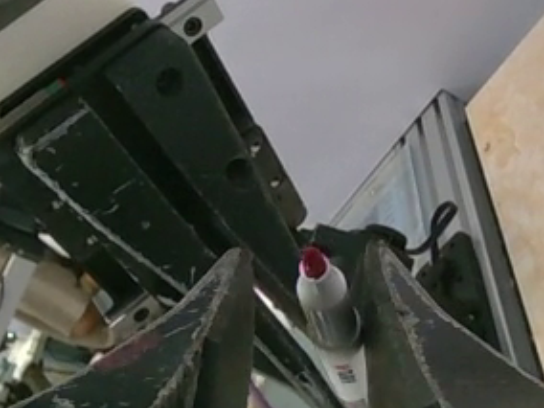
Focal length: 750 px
For this image, determine the depth of the point at x=69, y=389. -> ~85 millimeters
What distance is the point at x=236, y=372 from the camera at? -> ~129 millimeters
What depth does the camera see the point at x=125, y=165 at? -> ~206 millimeters
From where this photo was taken, how far away is the point at x=380, y=18? -> ~731 millimeters
How far off is the point at x=163, y=297 from whoever took this picture? -> ~243 millimeters
